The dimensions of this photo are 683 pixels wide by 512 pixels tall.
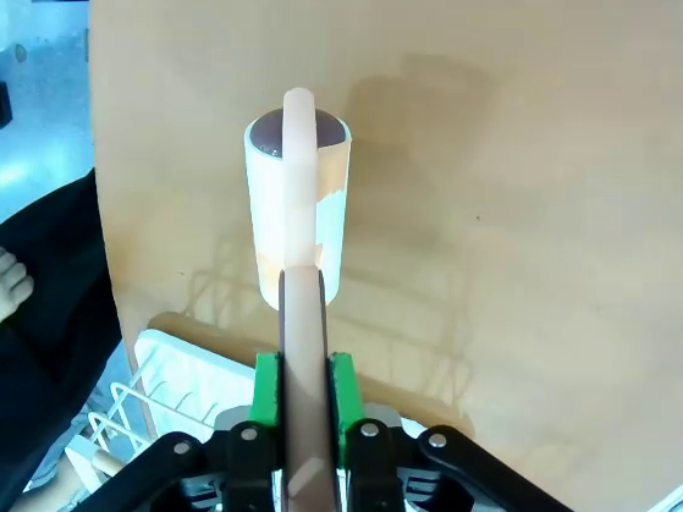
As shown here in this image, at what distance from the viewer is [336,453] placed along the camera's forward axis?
11.6 centimetres

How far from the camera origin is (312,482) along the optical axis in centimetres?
10.9

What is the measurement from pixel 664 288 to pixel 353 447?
22.9cm

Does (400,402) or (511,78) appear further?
(400,402)

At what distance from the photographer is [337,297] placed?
304mm

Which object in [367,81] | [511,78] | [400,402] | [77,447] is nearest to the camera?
[511,78]

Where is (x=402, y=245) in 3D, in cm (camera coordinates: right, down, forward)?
(3.7, -0.7, 26.4)

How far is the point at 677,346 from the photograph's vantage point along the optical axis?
0.235 metres

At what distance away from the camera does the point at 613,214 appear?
0.208m

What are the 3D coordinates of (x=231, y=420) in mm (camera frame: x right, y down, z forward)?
(-29, 44, 111)

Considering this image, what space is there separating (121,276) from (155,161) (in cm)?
12.5

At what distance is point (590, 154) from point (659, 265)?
0.084 m

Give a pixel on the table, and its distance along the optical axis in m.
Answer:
[524,194], 0.222 m

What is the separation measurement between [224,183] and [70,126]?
140.4 centimetres

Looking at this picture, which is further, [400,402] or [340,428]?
[400,402]

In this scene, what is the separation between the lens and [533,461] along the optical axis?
344 millimetres

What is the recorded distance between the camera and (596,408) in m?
0.287

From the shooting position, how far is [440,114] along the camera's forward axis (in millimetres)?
213

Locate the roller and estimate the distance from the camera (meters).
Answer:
(295,212), 0.158 meters
